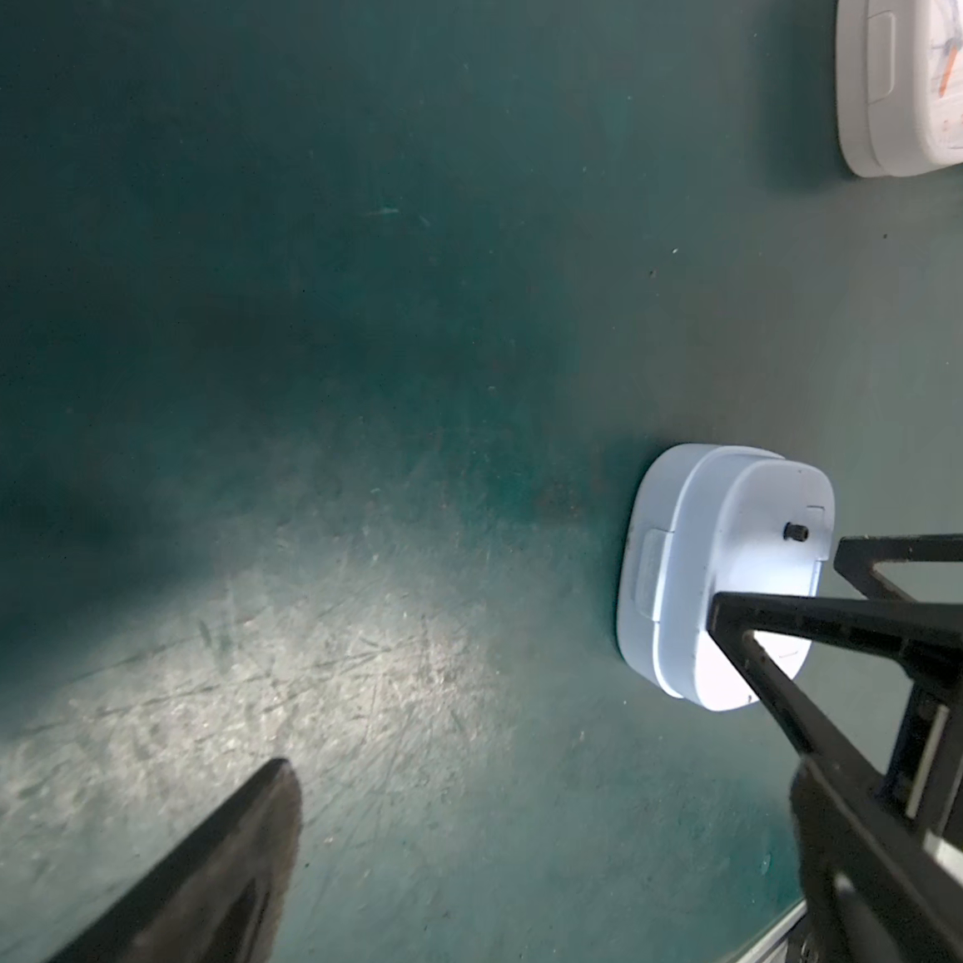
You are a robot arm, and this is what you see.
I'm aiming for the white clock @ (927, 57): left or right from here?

right

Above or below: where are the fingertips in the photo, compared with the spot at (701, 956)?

above

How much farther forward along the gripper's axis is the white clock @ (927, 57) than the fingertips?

8 in

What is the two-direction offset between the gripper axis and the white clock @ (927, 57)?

6 in right, 5 in up

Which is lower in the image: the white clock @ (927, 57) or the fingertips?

the fingertips

